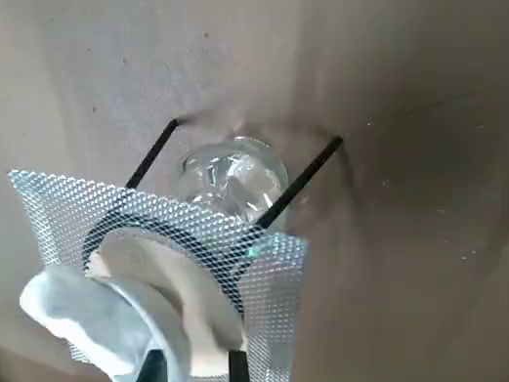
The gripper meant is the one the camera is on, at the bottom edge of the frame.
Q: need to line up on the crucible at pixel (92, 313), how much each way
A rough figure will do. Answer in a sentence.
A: For a straight-on approach to the crucible at pixel (92, 313), shift the end effector 0.04 meters left and 0.03 meters up.
